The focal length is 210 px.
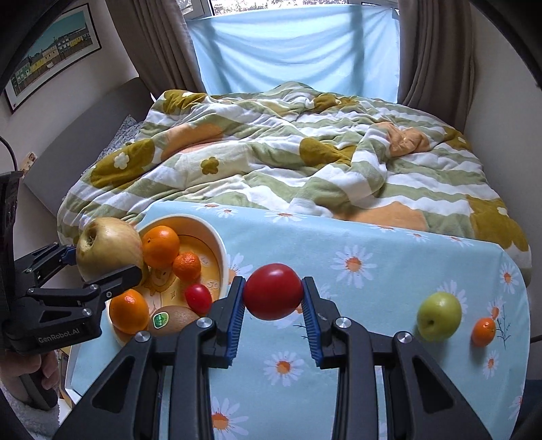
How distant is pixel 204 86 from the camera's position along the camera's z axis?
1.116m

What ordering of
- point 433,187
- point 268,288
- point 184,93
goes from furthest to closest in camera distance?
point 184,93 → point 433,187 → point 268,288

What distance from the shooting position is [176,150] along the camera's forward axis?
0.714 meters

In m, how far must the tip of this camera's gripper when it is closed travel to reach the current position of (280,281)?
0.030

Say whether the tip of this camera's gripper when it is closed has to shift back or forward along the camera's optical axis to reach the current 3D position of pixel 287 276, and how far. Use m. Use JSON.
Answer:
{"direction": "back", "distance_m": 0.025}

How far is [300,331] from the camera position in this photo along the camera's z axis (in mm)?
199

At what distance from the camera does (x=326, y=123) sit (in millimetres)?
752

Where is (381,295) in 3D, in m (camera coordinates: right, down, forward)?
(0.124, 0.073, 0.203)

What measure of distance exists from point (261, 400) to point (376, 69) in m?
1.510

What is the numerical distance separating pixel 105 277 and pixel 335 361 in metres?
0.157

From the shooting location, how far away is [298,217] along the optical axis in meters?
0.293

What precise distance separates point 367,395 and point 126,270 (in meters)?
0.170

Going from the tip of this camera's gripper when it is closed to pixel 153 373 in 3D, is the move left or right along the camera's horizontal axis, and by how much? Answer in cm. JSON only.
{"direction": "left", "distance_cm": 4.3}

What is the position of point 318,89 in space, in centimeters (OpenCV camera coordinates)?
(30.5, -91.6, 108.5)

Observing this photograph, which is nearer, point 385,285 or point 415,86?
point 385,285

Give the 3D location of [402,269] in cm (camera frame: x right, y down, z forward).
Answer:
(16.0, 4.6, 21.4)

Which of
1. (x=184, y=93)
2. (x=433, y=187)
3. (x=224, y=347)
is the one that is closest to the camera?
(x=224, y=347)

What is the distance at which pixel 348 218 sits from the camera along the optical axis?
0.456 metres

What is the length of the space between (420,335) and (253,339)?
188 millimetres

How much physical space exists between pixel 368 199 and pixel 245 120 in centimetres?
57.0

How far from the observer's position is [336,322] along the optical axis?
7.4cm

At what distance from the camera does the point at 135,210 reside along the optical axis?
2.089 ft

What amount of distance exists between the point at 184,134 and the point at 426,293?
856mm

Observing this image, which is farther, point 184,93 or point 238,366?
point 184,93

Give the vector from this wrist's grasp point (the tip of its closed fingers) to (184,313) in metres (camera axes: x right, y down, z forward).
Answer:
(-0.092, 0.049, 0.063)

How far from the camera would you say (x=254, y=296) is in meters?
0.100

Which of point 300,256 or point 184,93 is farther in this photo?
point 184,93
